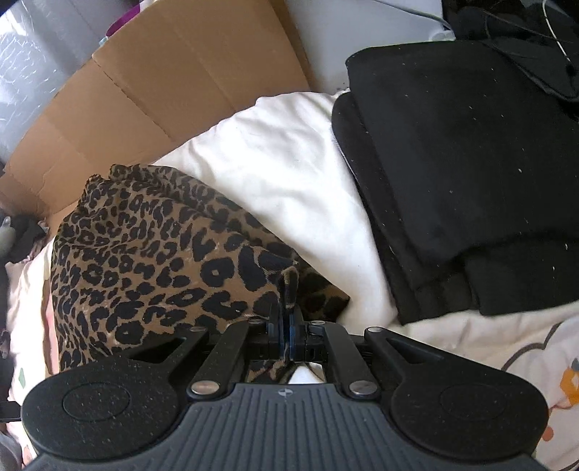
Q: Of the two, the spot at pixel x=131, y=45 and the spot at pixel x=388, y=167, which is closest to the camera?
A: spot at pixel x=388, y=167
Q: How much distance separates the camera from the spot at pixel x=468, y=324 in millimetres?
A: 125
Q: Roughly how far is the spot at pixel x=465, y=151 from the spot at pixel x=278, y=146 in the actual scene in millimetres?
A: 170
